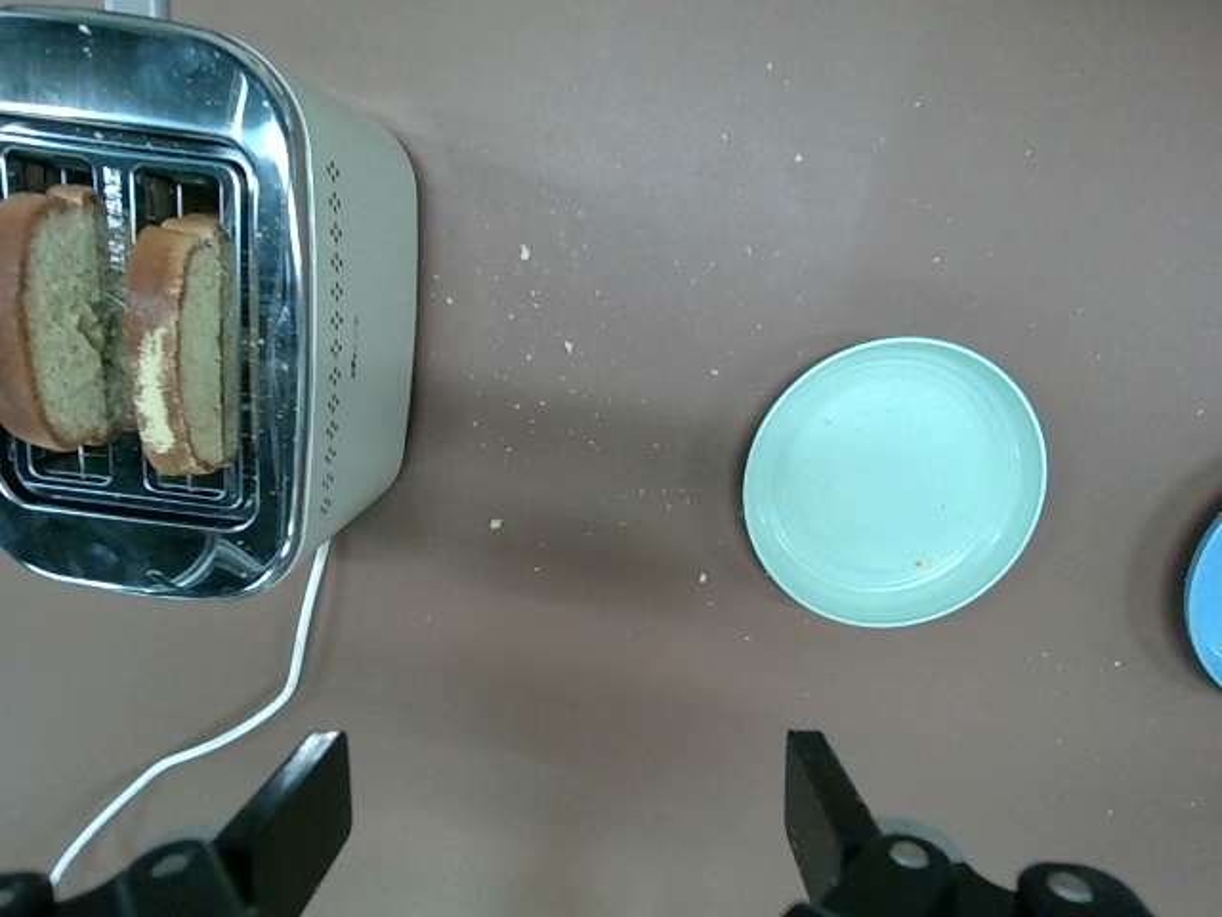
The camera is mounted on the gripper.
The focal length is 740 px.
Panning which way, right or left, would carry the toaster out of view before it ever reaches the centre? right
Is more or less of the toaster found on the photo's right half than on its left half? less
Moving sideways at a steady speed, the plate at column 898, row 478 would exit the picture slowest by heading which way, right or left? left
